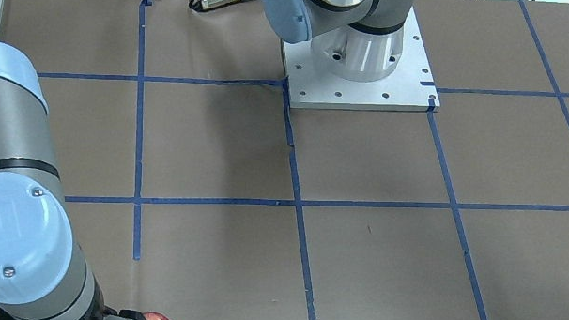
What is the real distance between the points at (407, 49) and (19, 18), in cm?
68.1
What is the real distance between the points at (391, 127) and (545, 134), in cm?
25.9
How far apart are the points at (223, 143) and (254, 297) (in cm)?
27.1
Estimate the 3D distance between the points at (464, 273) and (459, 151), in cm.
22.1
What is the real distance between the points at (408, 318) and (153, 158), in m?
0.441
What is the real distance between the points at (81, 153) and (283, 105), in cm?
34.1
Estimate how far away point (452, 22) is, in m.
1.208
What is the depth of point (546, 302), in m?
0.916
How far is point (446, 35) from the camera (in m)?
1.179
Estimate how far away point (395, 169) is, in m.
1.027
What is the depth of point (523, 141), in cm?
106.1
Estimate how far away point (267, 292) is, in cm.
90.5
